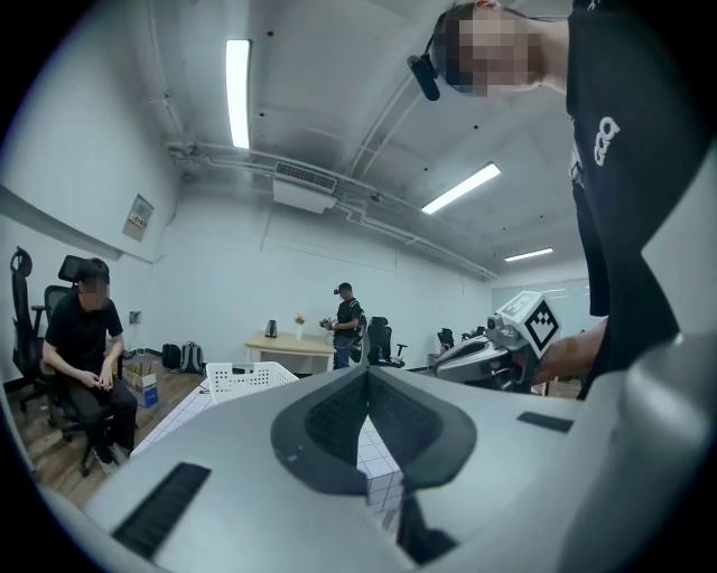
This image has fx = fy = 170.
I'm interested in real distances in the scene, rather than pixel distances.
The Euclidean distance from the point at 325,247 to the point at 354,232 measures 0.69 m.
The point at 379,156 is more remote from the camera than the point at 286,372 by 1.79 m.
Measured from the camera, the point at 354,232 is 3.24 m away.
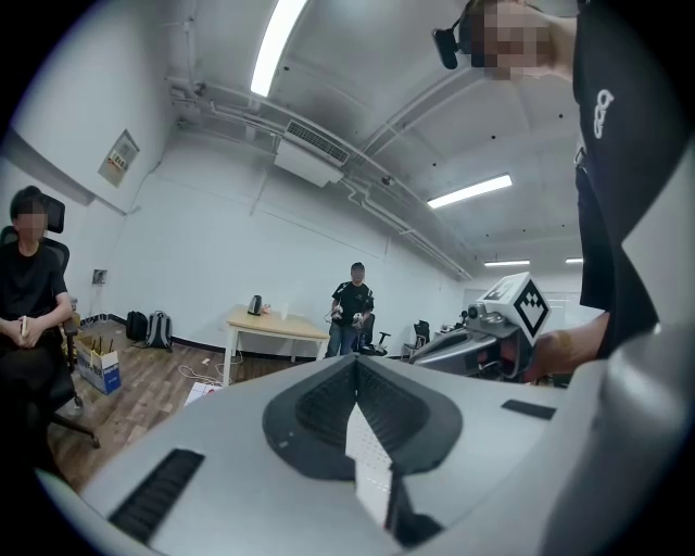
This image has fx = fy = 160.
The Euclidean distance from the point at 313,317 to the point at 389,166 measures 2.98 m.
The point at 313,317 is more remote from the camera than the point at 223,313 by 0.69 m.
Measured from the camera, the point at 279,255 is 2.32 m away.
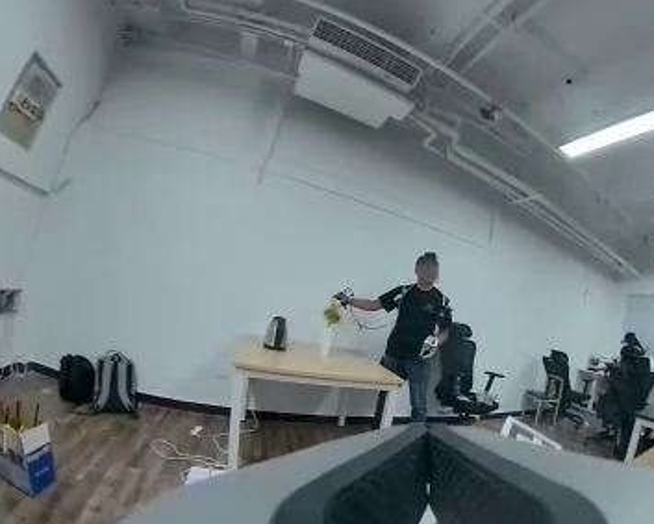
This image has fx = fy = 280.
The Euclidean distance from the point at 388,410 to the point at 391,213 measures 1.85 m.
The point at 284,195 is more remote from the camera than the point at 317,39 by 0.72 m.
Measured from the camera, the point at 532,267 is 3.08 m away.
